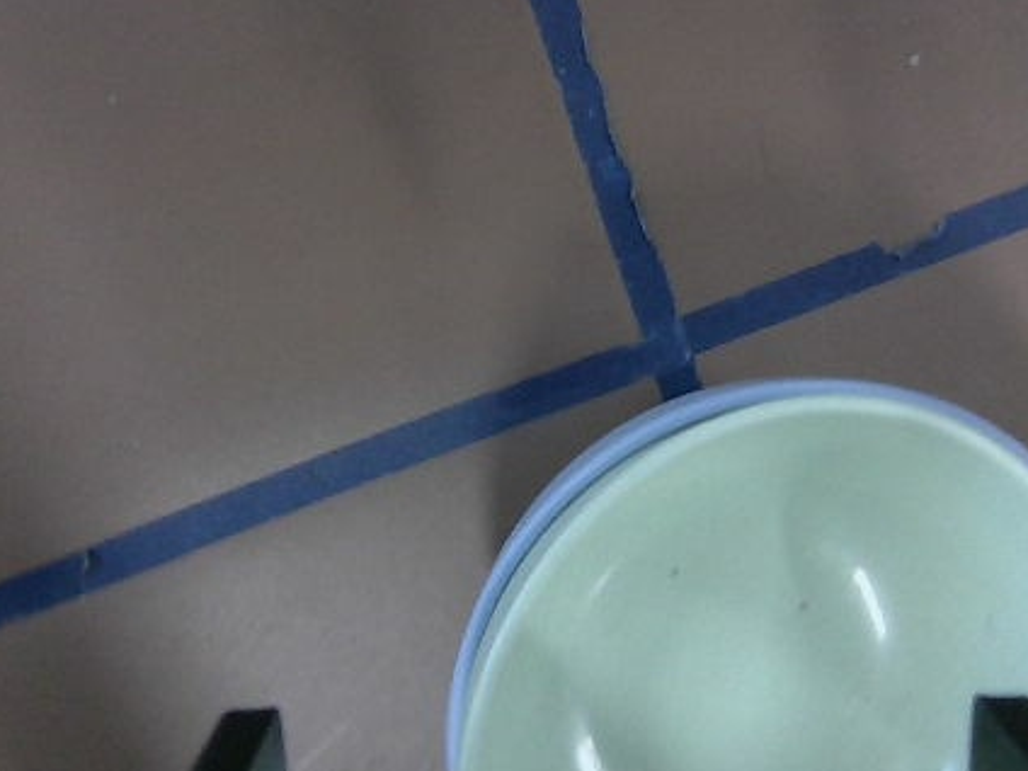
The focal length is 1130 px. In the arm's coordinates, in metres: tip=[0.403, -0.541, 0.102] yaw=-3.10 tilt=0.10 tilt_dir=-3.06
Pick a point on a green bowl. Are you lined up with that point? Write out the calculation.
Green bowl: pixel (733, 663)
Where the gripper would land: (543, 521)
Error right in the image: about 0.044 m
Error up in the image: about -0.035 m
Image right, in the arm's axes = (cos(yaw), sin(yaw)) = (cos(-3.10), sin(-3.10)) = (-0.999, -0.042)
Image up, in the arm's axes = (-sin(yaw), cos(yaw)) = (0.042, -0.999)
Move = error right * image right + error up * image up = 0.044 * (-0.999, -0.042) + (-0.035) * (0.042, -0.999) = (-0.045, 0.033) m
Goal = tip + move = (0.403, -0.541) + (-0.045, 0.033) = (0.358, -0.508) m
Distance to move = sqrt((-0.045)^2 + 0.033^2) = 0.056 m
Lined up (within 0.02 m)? 0.056 >= 0.02, so no
